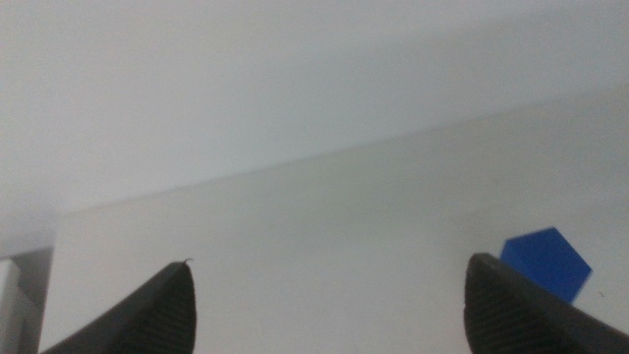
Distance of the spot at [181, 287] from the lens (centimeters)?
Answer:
The camera is 10.7 cm from the spot at [181, 287].
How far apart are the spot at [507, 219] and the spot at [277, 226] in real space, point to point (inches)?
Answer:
The distance is about 12.2 in.
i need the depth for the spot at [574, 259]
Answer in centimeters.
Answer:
Roughly 37.7 cm.
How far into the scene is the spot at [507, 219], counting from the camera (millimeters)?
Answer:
The depth is 599 mm.
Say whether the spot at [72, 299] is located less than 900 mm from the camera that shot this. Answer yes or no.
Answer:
Yes.
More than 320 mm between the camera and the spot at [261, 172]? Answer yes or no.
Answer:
Yes.
